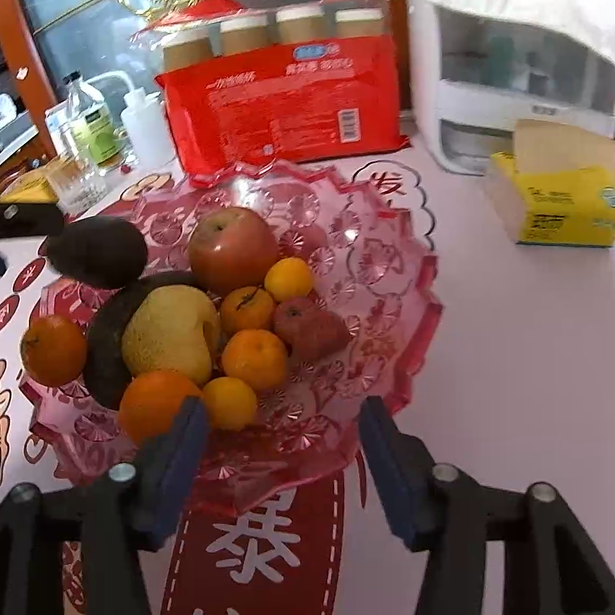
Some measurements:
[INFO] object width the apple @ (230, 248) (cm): 6.4
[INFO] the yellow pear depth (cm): 19.0
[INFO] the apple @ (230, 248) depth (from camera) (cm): 23.9
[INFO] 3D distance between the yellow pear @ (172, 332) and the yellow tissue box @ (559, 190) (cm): 33.7
